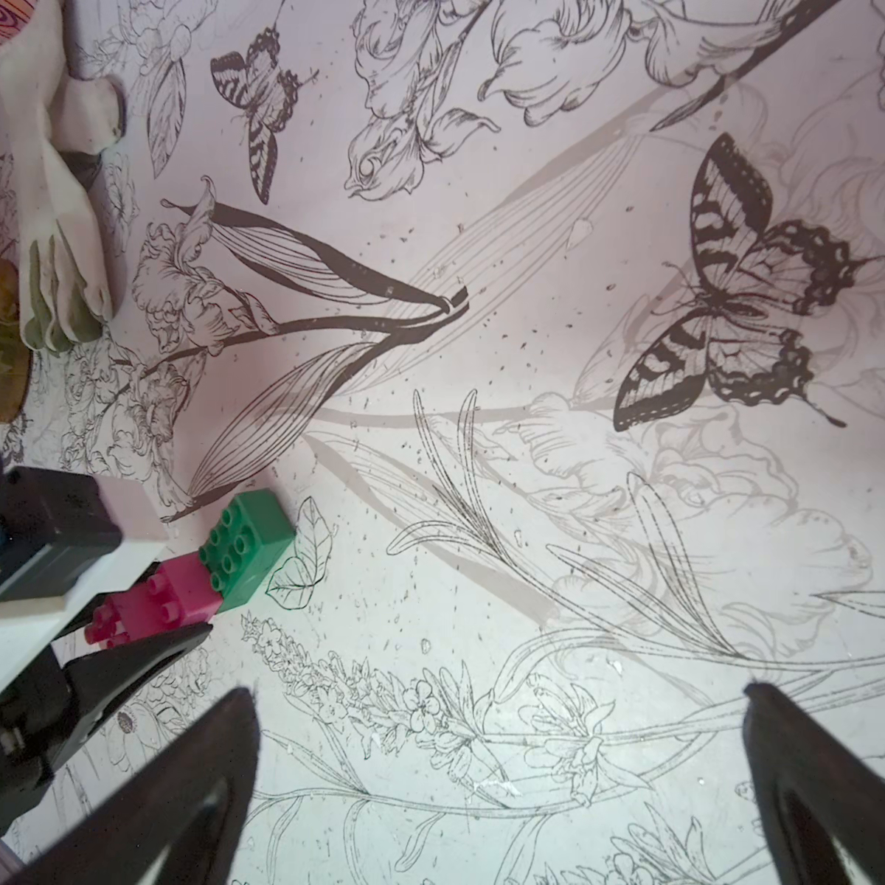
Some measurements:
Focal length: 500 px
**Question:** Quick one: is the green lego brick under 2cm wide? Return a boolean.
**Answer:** False

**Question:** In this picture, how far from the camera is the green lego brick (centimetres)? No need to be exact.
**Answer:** 25cm

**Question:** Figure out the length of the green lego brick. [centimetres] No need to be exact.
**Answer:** 5cm

